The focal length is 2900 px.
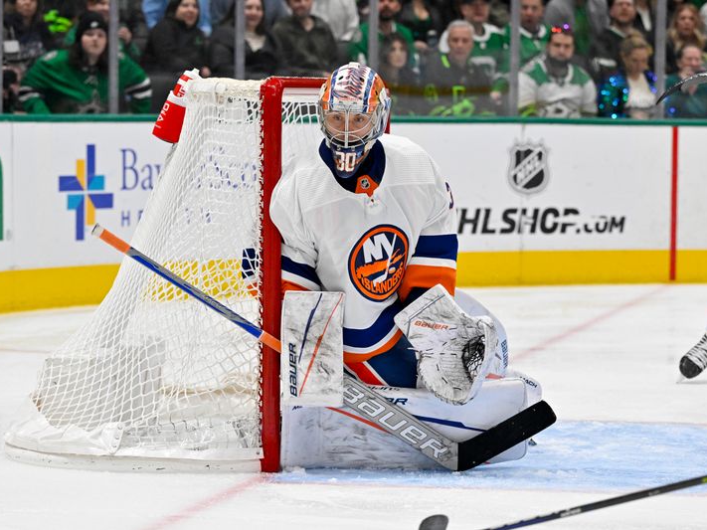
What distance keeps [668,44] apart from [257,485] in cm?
930

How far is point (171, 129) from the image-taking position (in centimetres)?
712

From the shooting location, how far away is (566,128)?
1477 centimetres

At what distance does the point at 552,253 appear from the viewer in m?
14.9

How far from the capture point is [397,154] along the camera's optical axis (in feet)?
21.3

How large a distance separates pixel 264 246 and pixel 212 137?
18.6 inches

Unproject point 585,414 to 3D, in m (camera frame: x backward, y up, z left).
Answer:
(-8.17, -0.42, -0.65)

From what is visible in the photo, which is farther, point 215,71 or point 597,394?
point 215,71

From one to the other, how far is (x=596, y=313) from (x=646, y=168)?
2.42 meters

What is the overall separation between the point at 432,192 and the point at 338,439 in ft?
2.04

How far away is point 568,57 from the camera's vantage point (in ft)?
50.2

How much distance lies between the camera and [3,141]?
12.1 meters

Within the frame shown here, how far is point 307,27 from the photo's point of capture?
14400mm

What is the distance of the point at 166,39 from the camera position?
13.6 m

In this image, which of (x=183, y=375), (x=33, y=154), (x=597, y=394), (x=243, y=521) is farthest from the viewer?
(x=33, y=154)

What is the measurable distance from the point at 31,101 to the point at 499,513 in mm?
7258

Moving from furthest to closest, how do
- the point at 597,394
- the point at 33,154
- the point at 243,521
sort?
the point at 33,154 → the point at 597,394 → the point at 243,521

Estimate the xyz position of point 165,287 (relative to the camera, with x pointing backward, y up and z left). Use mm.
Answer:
(-7140, -56, 463)

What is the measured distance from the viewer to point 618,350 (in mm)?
10666

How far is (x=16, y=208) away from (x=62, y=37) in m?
1.01

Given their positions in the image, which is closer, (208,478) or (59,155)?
(208,478)

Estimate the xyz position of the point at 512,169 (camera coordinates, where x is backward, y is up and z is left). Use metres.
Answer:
(-14.65, 0.48, -0.80)

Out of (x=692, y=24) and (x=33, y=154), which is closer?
(x=33, y=154)
